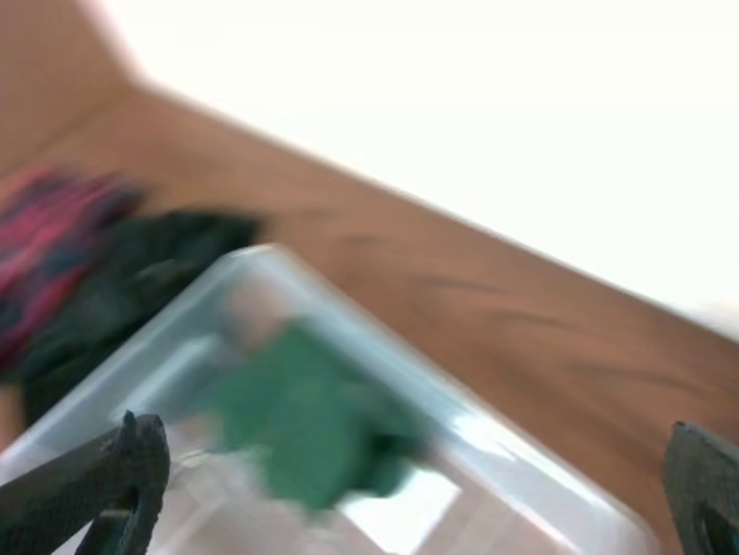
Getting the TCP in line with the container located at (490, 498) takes 0.06 m right and 0.28 m down.
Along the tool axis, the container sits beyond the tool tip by 0.24 m.
